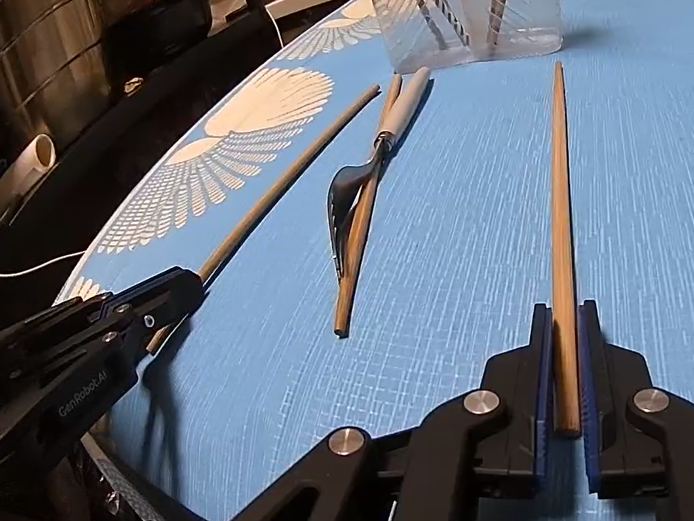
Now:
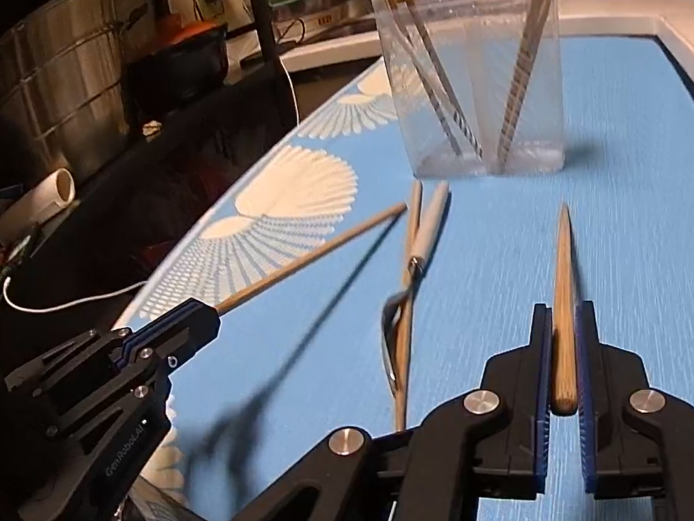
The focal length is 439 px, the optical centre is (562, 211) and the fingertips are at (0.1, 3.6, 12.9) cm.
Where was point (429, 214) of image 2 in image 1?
[405, 93]
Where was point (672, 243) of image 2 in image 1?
out of view
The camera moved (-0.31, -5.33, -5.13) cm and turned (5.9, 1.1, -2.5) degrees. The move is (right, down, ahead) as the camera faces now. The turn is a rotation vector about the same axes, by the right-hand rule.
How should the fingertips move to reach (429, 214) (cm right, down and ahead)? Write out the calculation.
Match in image 1: (405, 93)
Lens distortion: too large to triangulate
Estimated depth: about 31.2 cm
Right of the camera: about -9.8 cm
Down from the camera: about 0.2 cm
From the fingertips = (right, down, depth) - fingertips = (-9.8, 0.2, 31.2) - (0.1, 3.6, 12.9) = (-9.9, -3.4, 18.3) cm
If I closed now, would that point be between the fingertips? no
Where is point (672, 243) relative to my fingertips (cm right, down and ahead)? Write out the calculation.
Match in image 1: out of view, so can't triangulate
Estimated depth: about 28.8 cm
Right of the camera: about 7.4 cm
Down from the camera: about 2.2 cm
From the fingertips = (right, down, depth) - fingertips = (7.4, 2.2, 28.8) - (0.1, 3.6, 12.9) = (7.3, -1.4, 15.9) cm
If I closed now, would that point be between the fingertips? no
